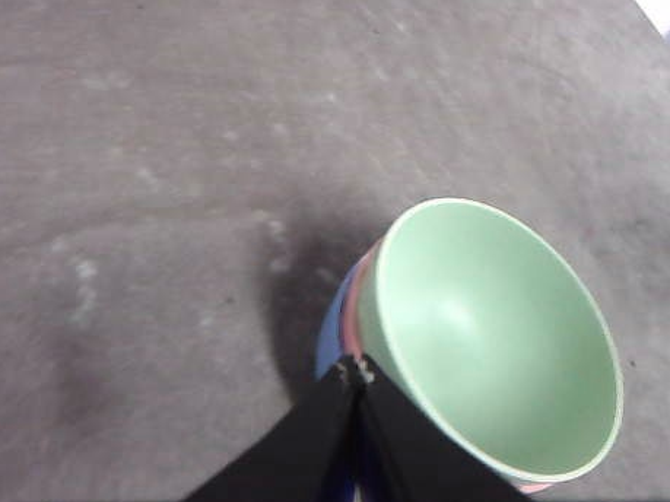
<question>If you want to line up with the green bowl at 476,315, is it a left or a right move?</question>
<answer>right</answer>
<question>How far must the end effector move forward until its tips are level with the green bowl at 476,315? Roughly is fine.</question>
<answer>26 cm</answer>
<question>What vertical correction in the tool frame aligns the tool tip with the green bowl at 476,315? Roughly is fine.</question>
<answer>12 cm down</answer>
